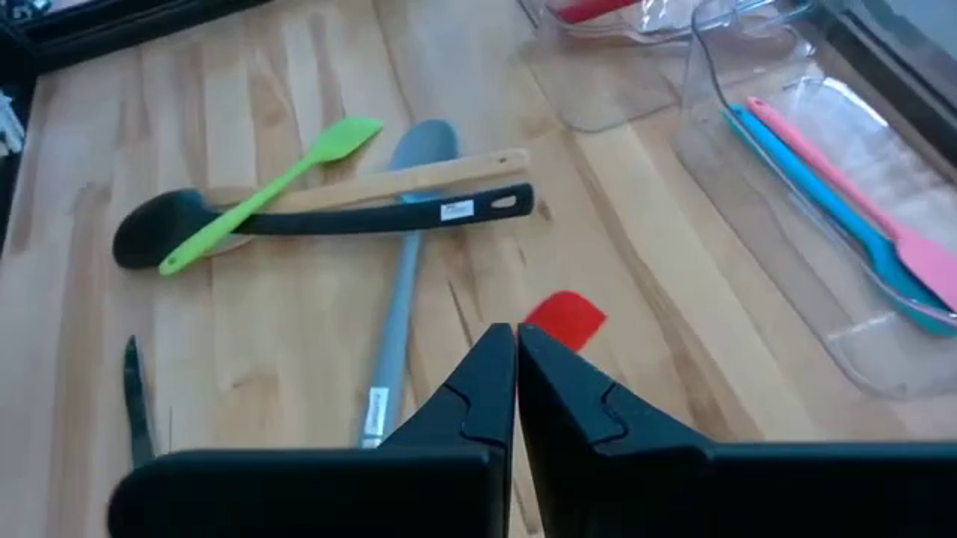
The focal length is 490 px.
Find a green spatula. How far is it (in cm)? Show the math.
Position in the image: (350, 133)
Endpoints: (162, 262), (370, 119)
Size in the image = sqrt((370 - 162)**2 + (262 - 119)**2) = 252 px
Physical size ~ 19.9 cm
Distance = focal length * physical size / size in the image = 490 * 19.9 / 252 = 38.7 cm
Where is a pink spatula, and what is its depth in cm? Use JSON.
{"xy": [929, 260], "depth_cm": 29.4}
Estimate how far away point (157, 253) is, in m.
0.37
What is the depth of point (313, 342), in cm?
34.1
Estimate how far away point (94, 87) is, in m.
0.50
